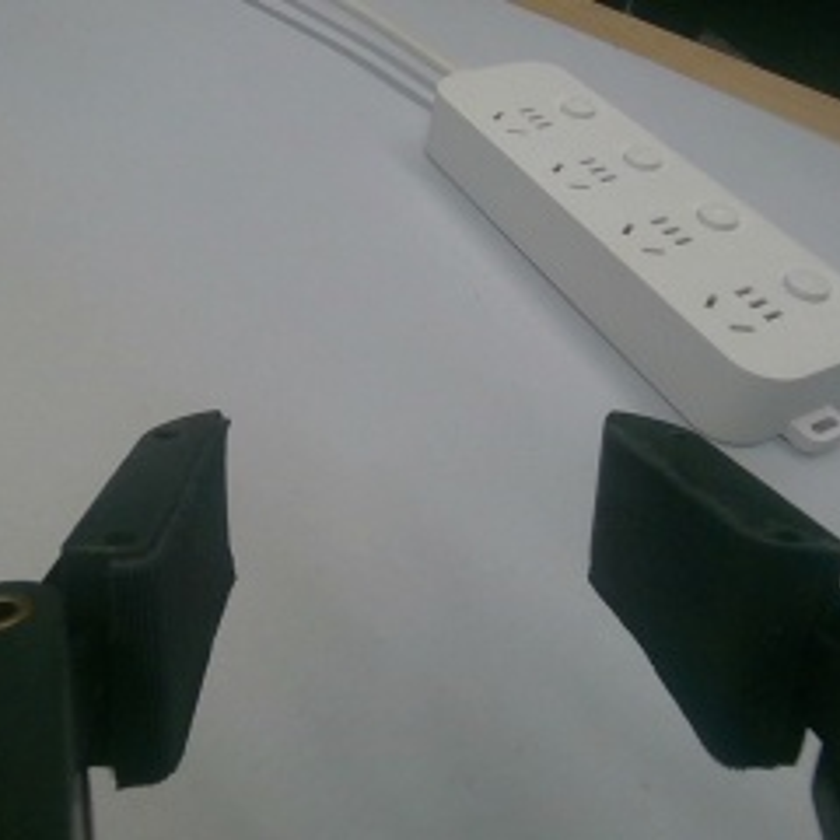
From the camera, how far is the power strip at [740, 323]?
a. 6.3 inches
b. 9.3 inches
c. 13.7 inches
b
